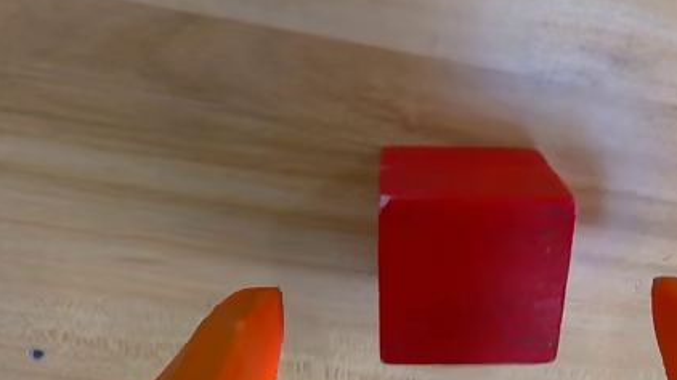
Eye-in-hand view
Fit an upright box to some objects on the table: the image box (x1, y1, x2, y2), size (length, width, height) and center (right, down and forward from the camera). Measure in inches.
- red cube: [379, 148, 576, 364], [1.5, 1.5, 1.6], [1.2, 0.5, 5.8] in

